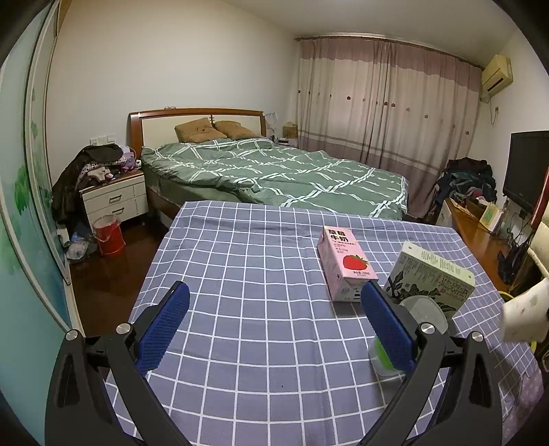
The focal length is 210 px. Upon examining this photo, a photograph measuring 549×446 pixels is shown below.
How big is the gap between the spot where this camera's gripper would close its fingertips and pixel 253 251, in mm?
184

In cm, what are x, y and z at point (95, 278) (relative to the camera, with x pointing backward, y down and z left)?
(-106.6, 36.8, 124.7)

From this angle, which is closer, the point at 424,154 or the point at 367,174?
the point at 367,174

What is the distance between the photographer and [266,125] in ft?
9.630

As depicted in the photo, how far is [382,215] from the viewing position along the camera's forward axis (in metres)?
0.875

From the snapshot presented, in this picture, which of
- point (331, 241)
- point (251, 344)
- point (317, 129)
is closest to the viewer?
point (251, 344)

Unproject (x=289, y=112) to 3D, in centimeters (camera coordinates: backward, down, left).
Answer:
(-322.0, -193.2, -29.2)

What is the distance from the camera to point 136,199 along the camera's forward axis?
152.9cm

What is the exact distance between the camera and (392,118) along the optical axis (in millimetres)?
2309

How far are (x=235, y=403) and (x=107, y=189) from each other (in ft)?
5.725

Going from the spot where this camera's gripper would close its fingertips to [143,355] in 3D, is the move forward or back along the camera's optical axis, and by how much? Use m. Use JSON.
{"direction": "back", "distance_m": 0.075}

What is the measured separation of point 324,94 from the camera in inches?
108.39

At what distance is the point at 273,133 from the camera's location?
320.6cm

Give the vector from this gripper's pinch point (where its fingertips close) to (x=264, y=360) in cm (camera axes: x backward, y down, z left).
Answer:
(-3.5, 8.7, 0.7)

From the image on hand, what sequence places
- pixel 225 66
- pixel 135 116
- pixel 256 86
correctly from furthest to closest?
1. pixel 256 86
2. pixel 225 66
3. pixel 135 116

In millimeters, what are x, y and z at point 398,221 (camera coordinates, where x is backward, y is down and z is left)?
(-400, -10, -273)

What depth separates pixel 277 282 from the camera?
0.261 metres

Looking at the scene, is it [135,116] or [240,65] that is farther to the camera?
[240,65]

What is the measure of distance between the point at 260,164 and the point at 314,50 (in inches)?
106.85

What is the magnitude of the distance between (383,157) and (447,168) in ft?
3.212

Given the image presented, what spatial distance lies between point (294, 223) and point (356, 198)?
80.0 cm

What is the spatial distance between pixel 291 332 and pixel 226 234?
0.652ft

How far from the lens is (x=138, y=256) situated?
1345mm

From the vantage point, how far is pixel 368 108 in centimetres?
246.9

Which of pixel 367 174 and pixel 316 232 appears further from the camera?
pixel 367 174

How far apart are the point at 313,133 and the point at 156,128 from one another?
232.6cm

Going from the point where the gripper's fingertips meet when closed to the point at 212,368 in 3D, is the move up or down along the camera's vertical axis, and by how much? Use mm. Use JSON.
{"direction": "down", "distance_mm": 91}
